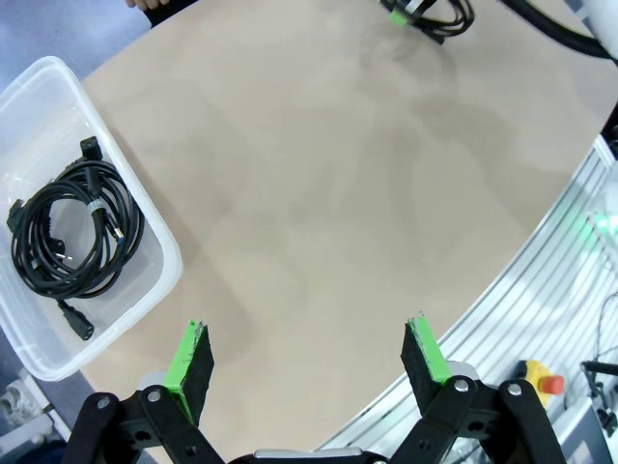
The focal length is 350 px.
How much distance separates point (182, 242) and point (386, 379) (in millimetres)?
297

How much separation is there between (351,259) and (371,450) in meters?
0.367

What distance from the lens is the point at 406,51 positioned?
1.503 ft

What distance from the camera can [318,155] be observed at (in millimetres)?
424

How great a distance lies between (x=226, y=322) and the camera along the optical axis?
0.388 meters

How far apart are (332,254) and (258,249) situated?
0.087m

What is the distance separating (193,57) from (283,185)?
0.230 metres

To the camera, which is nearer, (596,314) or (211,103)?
(211,103)

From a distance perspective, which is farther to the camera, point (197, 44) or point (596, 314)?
point (596, 314)

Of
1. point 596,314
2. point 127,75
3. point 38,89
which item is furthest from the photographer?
point 596,314

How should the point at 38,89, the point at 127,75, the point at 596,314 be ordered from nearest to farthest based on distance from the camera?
the point at 38,89 < the point at 127,75 < the point at 596,314

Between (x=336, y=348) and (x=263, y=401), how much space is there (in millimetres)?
108

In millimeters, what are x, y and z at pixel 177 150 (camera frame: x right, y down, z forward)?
(-164, -109, 409)

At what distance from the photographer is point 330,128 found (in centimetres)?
43.0

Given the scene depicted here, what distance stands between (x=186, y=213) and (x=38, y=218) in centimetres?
18.7

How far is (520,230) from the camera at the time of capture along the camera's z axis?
44.0 centimetres

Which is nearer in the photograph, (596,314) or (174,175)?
(174,175)

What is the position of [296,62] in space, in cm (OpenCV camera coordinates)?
(-1.6, -24.0, 43.9)

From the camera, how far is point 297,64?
0.438 m

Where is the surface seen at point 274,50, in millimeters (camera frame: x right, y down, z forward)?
(-47, -260, 438)

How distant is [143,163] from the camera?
40.3 centimetres

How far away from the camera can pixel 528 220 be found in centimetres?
44.3

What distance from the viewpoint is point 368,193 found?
42.3cm
